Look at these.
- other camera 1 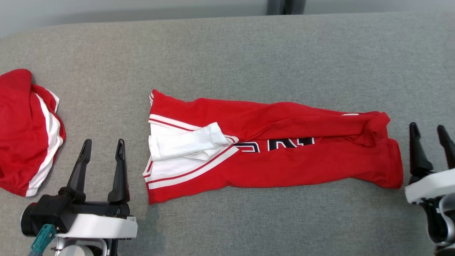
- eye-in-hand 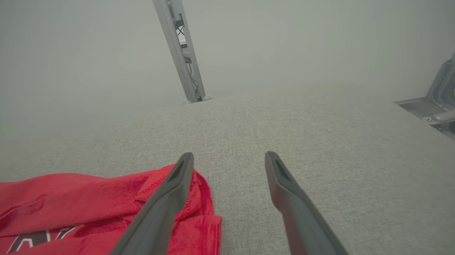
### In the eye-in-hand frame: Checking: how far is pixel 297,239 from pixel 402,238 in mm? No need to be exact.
~132 mm.

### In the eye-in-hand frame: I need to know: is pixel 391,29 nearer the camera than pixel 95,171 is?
No.

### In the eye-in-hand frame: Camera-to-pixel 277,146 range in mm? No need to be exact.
~219 mm.

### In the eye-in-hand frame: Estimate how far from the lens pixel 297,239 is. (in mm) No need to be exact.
~59 mm.

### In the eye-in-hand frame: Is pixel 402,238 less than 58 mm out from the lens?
No.

